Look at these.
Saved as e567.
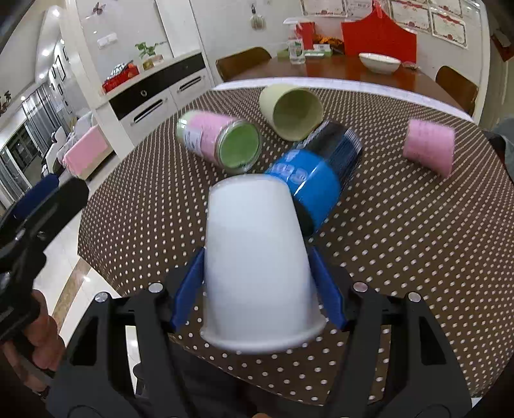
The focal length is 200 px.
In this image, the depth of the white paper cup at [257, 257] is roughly 0.09 m.
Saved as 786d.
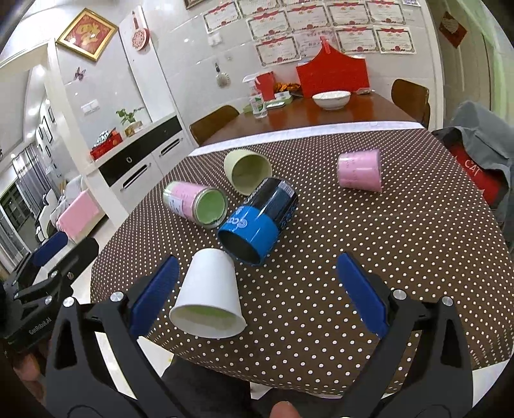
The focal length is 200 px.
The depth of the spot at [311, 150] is 0.46 m.
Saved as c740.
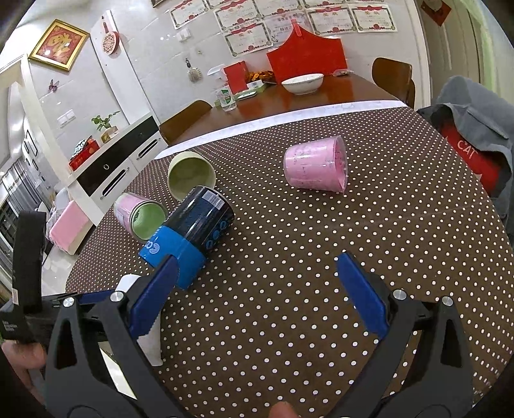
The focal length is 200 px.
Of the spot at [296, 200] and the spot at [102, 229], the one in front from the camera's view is the spot at [296, 200].
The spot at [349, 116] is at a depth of 0.39 m.
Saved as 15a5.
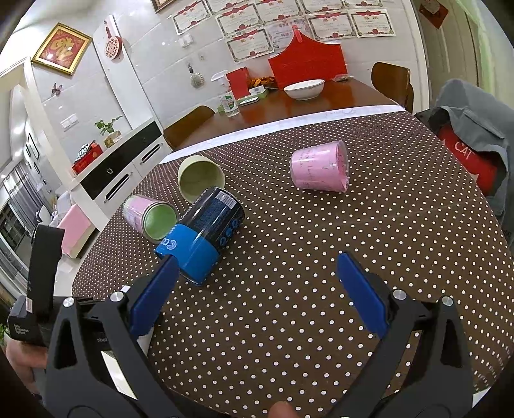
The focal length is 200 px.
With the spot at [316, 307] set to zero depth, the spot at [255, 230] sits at 0.10 m.
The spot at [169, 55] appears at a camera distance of 1.10 m.
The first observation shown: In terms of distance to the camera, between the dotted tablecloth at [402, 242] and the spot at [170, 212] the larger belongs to the spot at [170, 212].
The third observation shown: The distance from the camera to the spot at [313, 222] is 0.22 m.
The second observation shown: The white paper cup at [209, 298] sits 0.15 m from the camera.
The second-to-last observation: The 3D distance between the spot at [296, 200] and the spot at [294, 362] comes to 0.19 m.
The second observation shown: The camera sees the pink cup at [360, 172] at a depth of 0.27 m.
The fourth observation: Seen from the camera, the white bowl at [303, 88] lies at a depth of 0.63 m.
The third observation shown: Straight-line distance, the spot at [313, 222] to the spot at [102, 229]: 0.50 m.
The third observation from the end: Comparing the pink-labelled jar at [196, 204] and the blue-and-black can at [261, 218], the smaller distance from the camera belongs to the blue-and-black can.
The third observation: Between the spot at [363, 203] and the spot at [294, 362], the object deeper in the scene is the spot at [363, 203].
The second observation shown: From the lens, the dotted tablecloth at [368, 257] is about 0.20 m away.
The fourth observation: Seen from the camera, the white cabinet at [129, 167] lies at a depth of 1.22 m.
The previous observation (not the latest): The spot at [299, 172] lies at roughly 0.23 m from the camera.
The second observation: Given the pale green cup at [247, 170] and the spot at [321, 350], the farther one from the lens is the pale green cup at [247, 170].
